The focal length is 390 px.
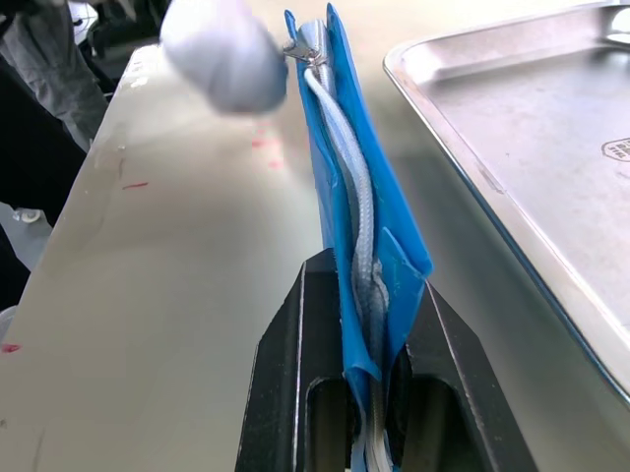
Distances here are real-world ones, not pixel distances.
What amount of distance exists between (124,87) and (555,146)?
1.243ft

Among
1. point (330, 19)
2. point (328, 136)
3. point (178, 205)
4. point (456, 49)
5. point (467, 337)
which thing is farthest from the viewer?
point (456, 49)

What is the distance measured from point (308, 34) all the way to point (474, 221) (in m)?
0.106

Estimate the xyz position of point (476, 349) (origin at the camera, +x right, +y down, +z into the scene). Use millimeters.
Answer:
(27, 19, 64)

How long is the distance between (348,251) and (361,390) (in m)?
0.026

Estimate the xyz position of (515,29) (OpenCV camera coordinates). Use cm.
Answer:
(14.4, -14.7, 27.5)

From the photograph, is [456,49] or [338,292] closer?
[338,292]

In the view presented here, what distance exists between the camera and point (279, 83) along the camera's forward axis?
0.520ft

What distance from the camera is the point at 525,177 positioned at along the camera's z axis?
19.2 centimetres

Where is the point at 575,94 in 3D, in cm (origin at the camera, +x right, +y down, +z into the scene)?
(16.8, -8.9, 24.6)

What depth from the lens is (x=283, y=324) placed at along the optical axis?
0.216 feet

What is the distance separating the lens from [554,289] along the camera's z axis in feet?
0.394

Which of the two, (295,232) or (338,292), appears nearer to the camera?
(338,292)

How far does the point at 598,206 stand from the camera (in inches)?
6.86

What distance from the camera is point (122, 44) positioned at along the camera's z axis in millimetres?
220

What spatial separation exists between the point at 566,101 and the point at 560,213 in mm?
113

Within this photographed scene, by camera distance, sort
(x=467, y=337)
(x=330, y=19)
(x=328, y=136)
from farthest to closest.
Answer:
1. (x=330, y=19)
2. (x=328, y=136)
3. (x=467, y=337)

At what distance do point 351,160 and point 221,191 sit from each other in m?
0.155

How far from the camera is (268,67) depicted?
15.1cm

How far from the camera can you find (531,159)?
20.3 centimetres

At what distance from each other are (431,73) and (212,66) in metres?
0.185

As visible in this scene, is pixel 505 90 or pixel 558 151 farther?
pixel 505 90

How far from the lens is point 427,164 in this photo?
0.209 metres
